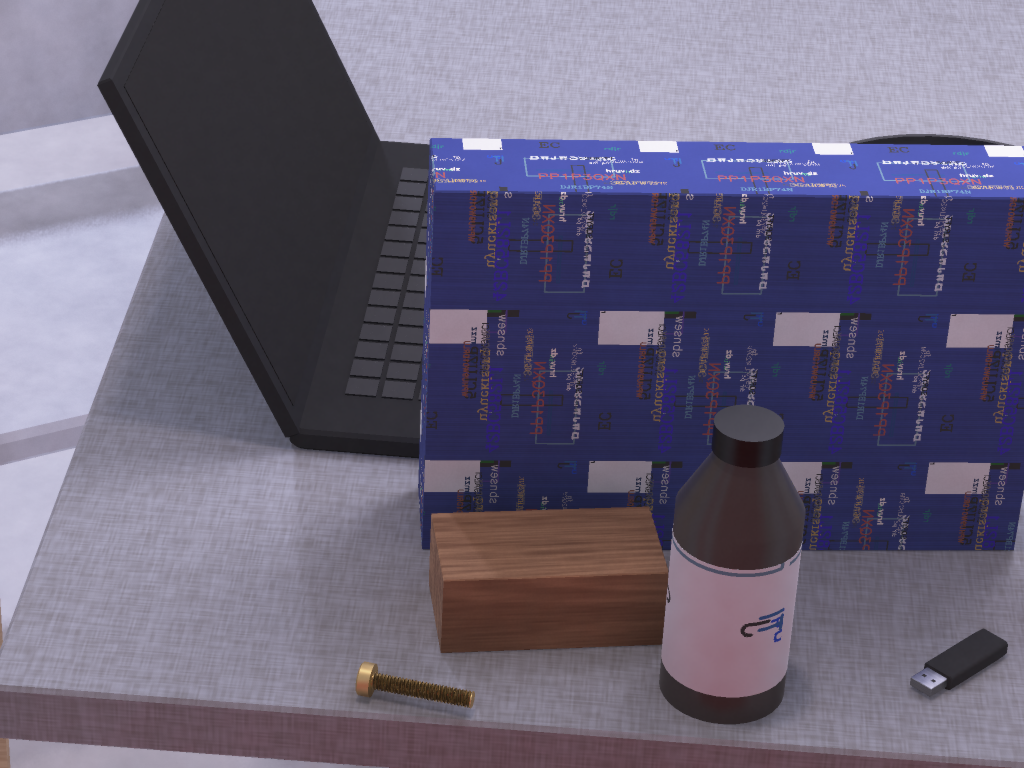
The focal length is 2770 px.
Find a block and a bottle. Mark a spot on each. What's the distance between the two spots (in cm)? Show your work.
Block: pixel (547, 579), depth ~ 124.7 cm
Bottle: pixel (733, 575), depth ~ 118.5 cm
Difference across the image ~ 7.9 cm
Depth difference = 124.7 - 118.5 = 6.2 cm
Distance = sqrt(difference across the image**2 + depth difference**2) = sqrt(7.9**2 + 6.2**2) = 10.0 cm
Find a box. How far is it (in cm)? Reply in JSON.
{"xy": [721, 307], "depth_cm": 127.2}
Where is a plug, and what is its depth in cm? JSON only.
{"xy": [959, 662], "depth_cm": 126.0}
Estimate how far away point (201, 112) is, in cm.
140.5
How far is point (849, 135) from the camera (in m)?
1.75
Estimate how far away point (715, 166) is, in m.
1.27
